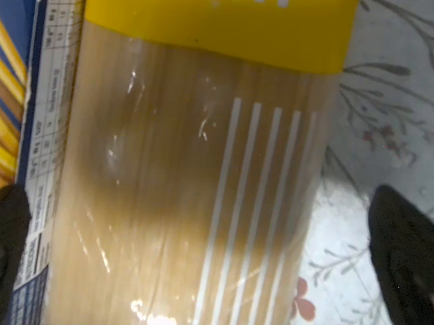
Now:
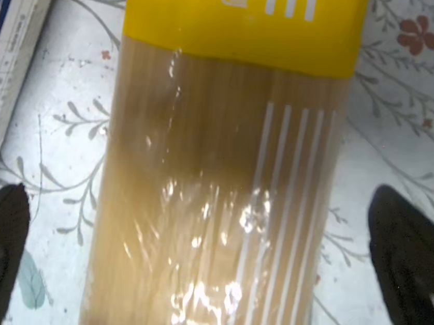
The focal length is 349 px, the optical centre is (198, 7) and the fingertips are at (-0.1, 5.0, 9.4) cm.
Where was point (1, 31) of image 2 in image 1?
[37, 92]
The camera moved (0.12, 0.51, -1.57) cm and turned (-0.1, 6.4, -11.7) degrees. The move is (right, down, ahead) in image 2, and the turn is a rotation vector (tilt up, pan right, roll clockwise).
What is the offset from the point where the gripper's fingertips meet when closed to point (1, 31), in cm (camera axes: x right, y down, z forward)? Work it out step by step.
Same point in image 1: (37, 92)
Lens distortion: small
With the camera's turn undone = (37, 92) rotated by (0.1, -6.4, 11.7) degrees = (-28, 56)
Disparity in x = -28 - 1 = -29 px
Pixels from centre = -28 - 198 = -226 px
Depth = (focal length * move right - pixels from centre * move ahead) / disparity = (349 * 0.12 - (-226) * (-1.57)) / (-29) = (41.88 - 354.82) / (-29) = -312.94 / (-29) = 10.8 cm
Right of the camera = (x - centre x) * depth / focal length = (1 - 198) * 10.8 / 349 = -6.1 cm
Down from the camera = (y - centre y) * depth / focal length = (31 - 7) * 10.8 / 349 = 0.7 cm
Offset = (right, down, depth) - fingertips = (-6.1, 0.7, 10.8) - (-0.1, 5.0, 9.4) = (-6.0, -4.3, 1.4) cm
Between the fingers? no
